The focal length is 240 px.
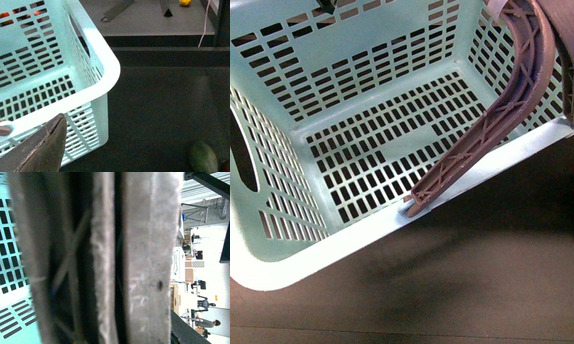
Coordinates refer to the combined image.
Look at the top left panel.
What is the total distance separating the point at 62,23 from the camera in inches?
18.21

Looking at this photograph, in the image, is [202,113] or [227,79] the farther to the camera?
[227,79]

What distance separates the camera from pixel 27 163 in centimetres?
7.6

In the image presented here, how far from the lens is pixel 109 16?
1231 mm

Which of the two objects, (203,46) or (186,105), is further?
(203,46)

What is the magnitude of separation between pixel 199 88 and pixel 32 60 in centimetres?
50.0

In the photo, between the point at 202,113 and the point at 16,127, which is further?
the point at 202,113

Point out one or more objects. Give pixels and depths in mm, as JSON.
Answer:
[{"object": "green fruit", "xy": [204, 158], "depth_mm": 480}]

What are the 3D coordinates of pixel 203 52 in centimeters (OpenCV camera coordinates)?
(31.0, -11.5, 78.8)

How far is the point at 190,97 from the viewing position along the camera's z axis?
702mm

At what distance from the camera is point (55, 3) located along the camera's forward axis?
1.423 ft

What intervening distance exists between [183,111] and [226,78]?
226mm

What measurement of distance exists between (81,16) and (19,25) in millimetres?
161

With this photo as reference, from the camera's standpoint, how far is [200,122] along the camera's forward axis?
2.037 ft

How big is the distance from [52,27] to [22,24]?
0.176 feet

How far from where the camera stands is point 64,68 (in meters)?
0.530

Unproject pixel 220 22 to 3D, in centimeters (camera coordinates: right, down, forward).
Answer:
(36.4, -21.9, 76.6)

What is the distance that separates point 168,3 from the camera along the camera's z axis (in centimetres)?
136.3
